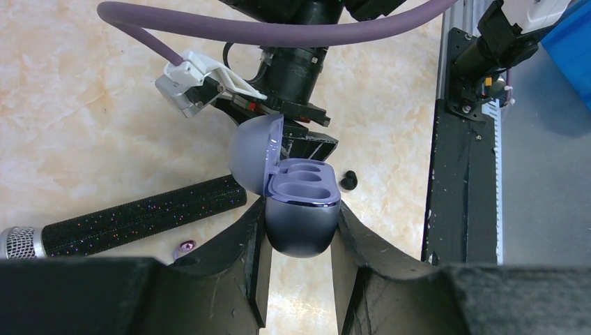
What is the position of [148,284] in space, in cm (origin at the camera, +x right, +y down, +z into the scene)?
(-1.7, 1.3, 3.3)

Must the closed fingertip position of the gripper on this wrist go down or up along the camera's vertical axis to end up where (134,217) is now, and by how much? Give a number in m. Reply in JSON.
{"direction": "down", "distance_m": 0.029}

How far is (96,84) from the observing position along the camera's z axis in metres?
0.36

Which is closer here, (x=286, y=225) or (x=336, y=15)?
(x=286, y=225)

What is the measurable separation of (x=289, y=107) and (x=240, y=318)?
222mm

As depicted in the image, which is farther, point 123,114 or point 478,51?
point 478,51

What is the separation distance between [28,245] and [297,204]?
0.28 metres

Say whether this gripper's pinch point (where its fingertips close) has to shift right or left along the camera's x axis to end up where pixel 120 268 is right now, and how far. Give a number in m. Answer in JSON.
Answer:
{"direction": "left", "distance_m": 0.020}

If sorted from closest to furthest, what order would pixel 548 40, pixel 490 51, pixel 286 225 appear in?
pixel 286 225 → pixel 490 51 → pixel 548 40

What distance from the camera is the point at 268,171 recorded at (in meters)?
0.11

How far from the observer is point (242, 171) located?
10.9 cm

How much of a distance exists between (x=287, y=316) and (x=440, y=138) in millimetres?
353

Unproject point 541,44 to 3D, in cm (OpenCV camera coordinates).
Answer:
(52.9, -27.1, 65.4)

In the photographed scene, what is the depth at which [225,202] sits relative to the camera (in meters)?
0.33

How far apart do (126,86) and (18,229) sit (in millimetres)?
191

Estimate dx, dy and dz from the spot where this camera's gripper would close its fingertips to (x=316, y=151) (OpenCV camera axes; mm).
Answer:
(16, -36, 164)

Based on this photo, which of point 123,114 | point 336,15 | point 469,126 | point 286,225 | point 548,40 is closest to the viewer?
point 286,225

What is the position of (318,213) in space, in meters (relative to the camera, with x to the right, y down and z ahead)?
(0.006, 0.015, 0.100)

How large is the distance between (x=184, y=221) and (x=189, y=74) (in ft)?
0.54

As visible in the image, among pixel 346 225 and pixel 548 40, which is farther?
pixel 548 40

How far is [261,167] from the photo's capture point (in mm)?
109

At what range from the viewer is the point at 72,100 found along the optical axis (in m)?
0.35

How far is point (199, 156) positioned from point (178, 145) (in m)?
0.03

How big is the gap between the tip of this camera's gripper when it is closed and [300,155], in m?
0.16

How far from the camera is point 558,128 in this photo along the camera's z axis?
576mm

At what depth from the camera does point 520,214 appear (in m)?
0.48

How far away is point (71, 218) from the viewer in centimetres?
28.2
